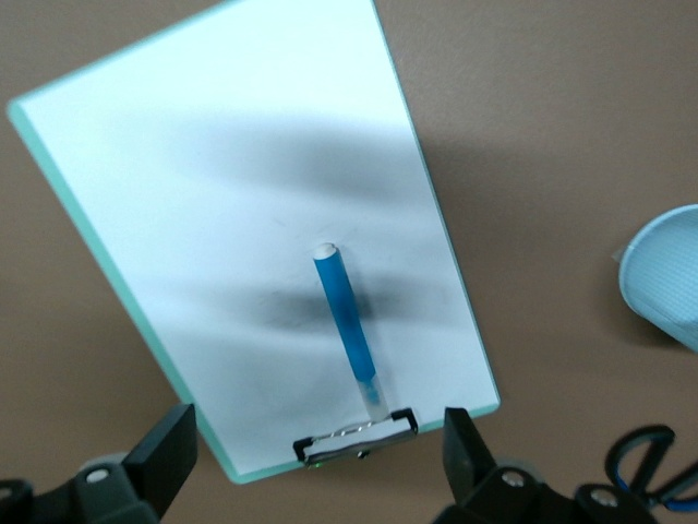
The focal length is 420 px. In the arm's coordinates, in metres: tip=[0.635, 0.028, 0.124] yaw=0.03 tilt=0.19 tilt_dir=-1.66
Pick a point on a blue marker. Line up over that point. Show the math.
Blue marker: at (328, 259)
Spot straight below the gripper: (336, 303)
Error right in the picture ~ -0.004 m
Error up in the picture ~ 0.030 m
Picture right, in the arm's axes = (cos(yaw), sin(yaw)) = (cos(0.03), sin(0.03)) = (1.000, 0.030)
Picture up, in the arm's axes = (-sin(yaw), cos(yaw)) = (-0.030, 1.000)
Move = error right * picture right + error up * picture up = -0.004 * (1.000, 0.030) + 0.030 * (-0.030, 1.000) = (-0.005, 0.030) m
Target = tip + move = (0.635, 0.028) + (-0.005, 0.030) = (0.630, 0.058) m
Length of the move = sqrt((-0.005)**2 + 0.030**2) = 0.030 m
Lined up before the move (within 0.02 m)? 0.030 >= 0.02, so no
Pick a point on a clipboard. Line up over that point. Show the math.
Clipboard: at (243, 139)
Spot straight below the gripper: (336, 303)
Error right in the picture ~ -0.054 m
Error up in the picture ~ 0.103 m
Picture right, in the arm's axes = (cos(yaw), sin(yaw)) = (cos(0.03), sin(0.03)) = (1.000, 0.030)
Picture up, in the arm's axes = (-sin(yaw), cos(yaw)) = (-0.030, 1.000)
Move = error right * picture right + error up * picture up = -0.054 * (1.000, 0.030) + 0.103 * (-0.030, 1.000) = (-0.057, 0.101) m
Target = tip + move = (0.635, 0.028) + (-0.057, 0.101) = (0.578, 0.129) m
Length of the move = sqrt((-0.057)**2 + 0.101**2) = 0.116 m
Lined up before the move (within 0.02 m)? 0.116 >= 0.02, so no
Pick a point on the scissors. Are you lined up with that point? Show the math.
Scissors: at (660, 436)
Spot straight below the gripper: (336, 303)
Error right in the picture ~ 0.239 m
Error up in the picture ~ -0.114 m
Picture right, in the arm's axes = (cos(yaw), sin(yaw)) = (cos(0.03), sin(0.03)) = (1.000, 0.030)
Picture up, in the arm's axes = (-sin(yaw), cos(yaw)) = (-0.030, 1.000)
Move = error right * picture right + error up * picture up = 0.239 * (1.000, 0.030) + (-0.114) * (-0.030, 1.000) = (0.242, -0.107) m
Target = tip + move = (0.635, 0.028) + (0.242, -0.107) = (0.877, -0.079) m
Length of the move = sqrt(0.242**2 + (-0.107)**2) = 0.265 m
Lined up (within 0.02 m)? 0.265 >= 0.02, so no
